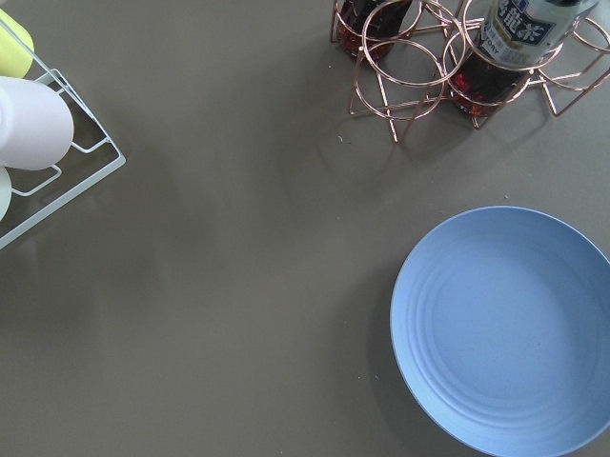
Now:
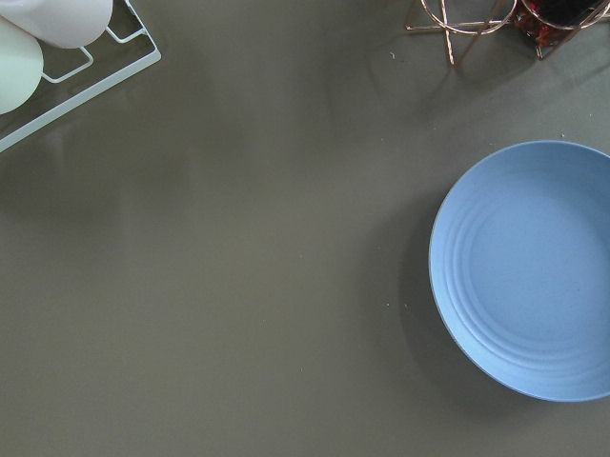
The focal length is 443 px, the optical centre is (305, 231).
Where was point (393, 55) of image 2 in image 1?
[341, 138]
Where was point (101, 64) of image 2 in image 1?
[69, 174]
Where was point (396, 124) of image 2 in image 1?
[349, 202]
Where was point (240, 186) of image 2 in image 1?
[208, 275]
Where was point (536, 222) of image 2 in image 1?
[491, 282]
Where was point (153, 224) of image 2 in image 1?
[127, 321]
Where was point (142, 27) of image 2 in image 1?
[106, 136]
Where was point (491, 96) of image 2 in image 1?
[435, 167]
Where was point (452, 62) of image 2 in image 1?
[395, 139]
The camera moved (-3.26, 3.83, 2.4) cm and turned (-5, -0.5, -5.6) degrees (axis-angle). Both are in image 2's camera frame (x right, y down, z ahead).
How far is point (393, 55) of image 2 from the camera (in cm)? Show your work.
Same point in image 1: (341, 138)
Lens distortion: small
Corrected for the turn = (341, 138) rotated by (5, 0.5, 5.6) degrees = (357, 101)
Disparity in y = 101 − 55 = 46 px
Pixels from centre = 101 − 231 = -130 px
Depth = (focal length × move down − pixels from centre × move ahead) ÷ disparity = (443 × 3.83 − (-130) × 2.4) ÷ 46 = (1696.69 − (-312)) ÷ 46 = 2008.69 ÷ 46 = 43.7 cm
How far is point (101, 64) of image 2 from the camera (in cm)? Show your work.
Same point in image 1: (69, 174)
Lens distortion: small
Corrected for the turn = (69, 174) rotated by (5, 0.5, 5.6) degrees = (79, 112)
Disparity in y = 112 − 64 = 48 px
Pixels from centre = 112 − 231 = -119 px
Depth = (focal length × move down − pixels from centre × move ahead) ÷ disparity = (443 × 3.83 − (-119) × 2.4) ÷ 48 = (1696.69 − (-285.6)) ÷ 48 = 1982.29 ÷ 48 = 41.3 cm
